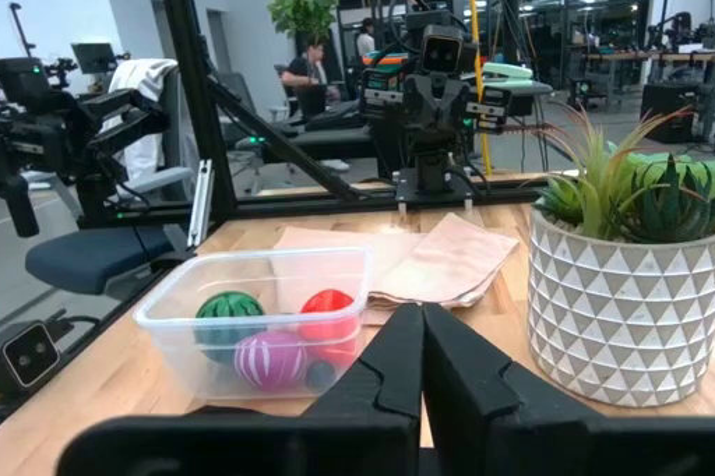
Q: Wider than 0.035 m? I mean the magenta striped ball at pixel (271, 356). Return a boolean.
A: True
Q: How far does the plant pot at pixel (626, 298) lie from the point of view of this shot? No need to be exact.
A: 0.28 m
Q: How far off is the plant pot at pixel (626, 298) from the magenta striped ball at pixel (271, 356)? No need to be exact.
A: 0.24 m
